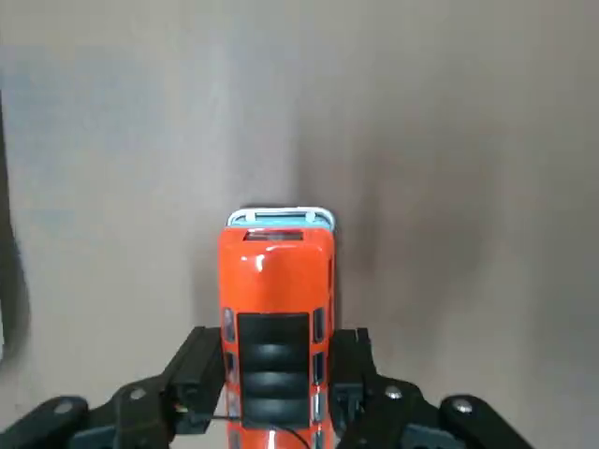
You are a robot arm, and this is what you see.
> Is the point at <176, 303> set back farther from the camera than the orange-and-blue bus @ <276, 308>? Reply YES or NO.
YES
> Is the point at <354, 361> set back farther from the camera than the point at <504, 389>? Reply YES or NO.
NO
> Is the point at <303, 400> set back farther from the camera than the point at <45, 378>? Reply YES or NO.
NO
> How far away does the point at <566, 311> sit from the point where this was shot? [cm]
From where the picture was taken, the point at <566, 311> is about 18.4cm away.
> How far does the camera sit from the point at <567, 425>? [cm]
Measured from the camera, the point at <567, 425> is 19.4cm away.
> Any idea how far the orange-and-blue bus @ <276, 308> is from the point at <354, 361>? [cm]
distance from the orange-and-blue bus @ <276, 308> to the point at <354, 361> is roughly 3.2cm
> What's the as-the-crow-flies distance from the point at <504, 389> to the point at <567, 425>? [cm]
A straight line from the point at <504, 389> to the point at <567, 425> would be 4.1cm long.
